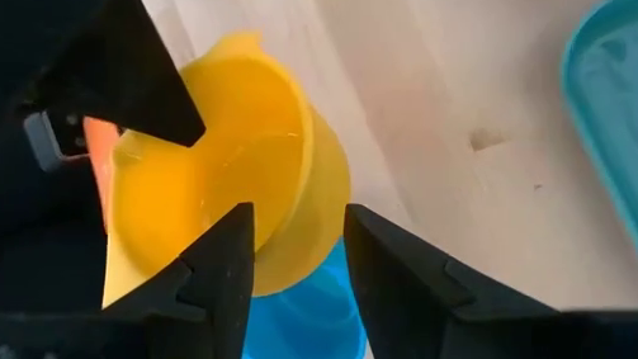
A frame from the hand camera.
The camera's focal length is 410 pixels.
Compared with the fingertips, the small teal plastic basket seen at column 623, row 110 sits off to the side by 15.8 cm to the right.
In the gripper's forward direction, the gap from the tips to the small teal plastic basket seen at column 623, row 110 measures 8.9 cm.
